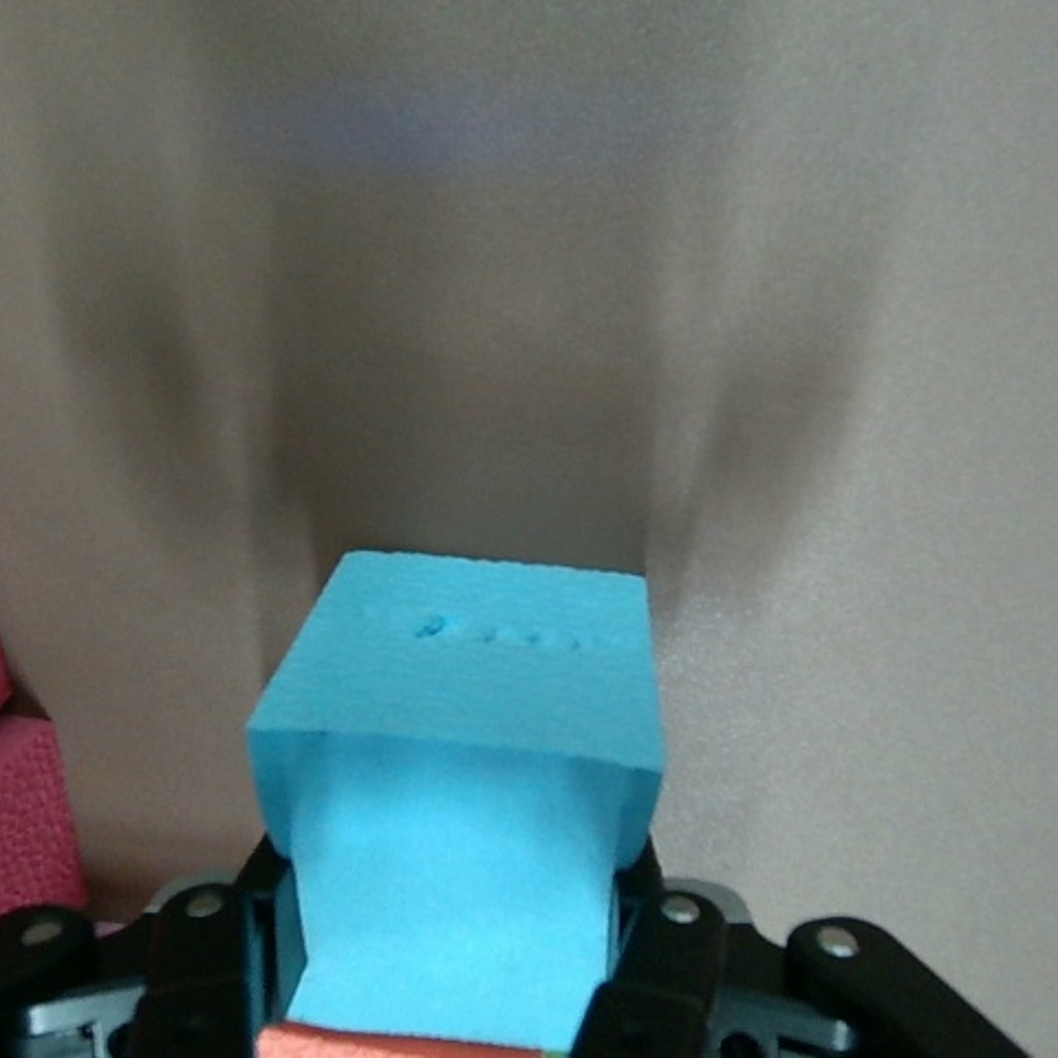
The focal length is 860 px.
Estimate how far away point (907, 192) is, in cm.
13.4
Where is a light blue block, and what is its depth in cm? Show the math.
Pixel: (455, 737)
Opposite edges: (255, 780), (648, 817)
Span in pixels = √((648 − 255)² + (817 − 780)²) = 395 px
Real span ≈ 5.5 cm
Distance = focal length × real span / span in pixels = 860 × 5.5 / 395 = 12.0 cm
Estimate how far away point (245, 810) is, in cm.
20.6
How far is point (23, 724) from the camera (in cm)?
20.0
